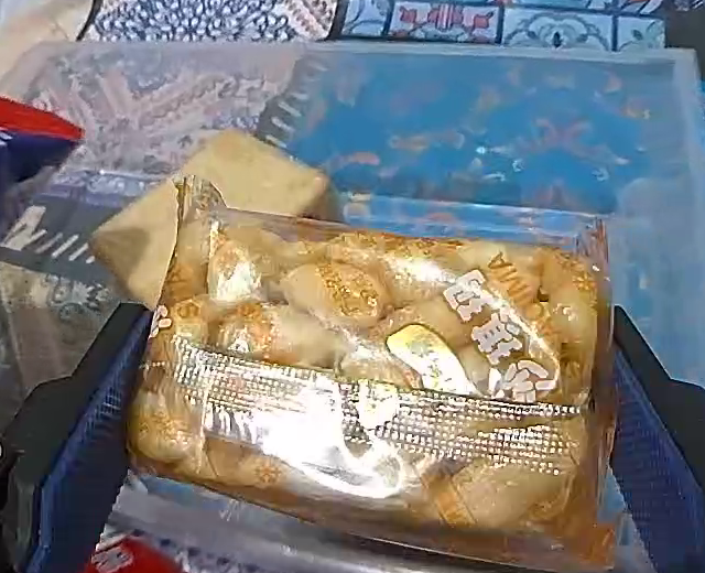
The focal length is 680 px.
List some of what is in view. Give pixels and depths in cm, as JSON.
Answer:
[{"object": "pale square cracker pack", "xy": [243, 177], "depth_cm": 23.1}]

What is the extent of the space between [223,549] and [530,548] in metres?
0.123

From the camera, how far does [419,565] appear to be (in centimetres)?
17.8

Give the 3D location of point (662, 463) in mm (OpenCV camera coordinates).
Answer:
(40, 25, 83)

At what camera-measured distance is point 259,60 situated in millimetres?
345

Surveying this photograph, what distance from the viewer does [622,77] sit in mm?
282

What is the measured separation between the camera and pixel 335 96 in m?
0.307

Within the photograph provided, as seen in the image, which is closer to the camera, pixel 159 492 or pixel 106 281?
pixel 159 492

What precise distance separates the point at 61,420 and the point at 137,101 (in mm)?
299

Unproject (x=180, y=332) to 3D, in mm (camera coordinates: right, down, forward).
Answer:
(-28, 8, 111)

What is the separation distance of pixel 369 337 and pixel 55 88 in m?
0.342

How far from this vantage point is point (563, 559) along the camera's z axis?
0.339ft

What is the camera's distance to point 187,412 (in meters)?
0.106

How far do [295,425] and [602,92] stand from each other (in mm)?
237

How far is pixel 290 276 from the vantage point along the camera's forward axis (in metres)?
0.111

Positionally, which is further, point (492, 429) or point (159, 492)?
point (159, 492)

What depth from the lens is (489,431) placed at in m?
0.099

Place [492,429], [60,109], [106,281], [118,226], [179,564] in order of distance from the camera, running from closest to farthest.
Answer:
[492,429] < [179,564] < [118,226] < [106,281] < [60,109]
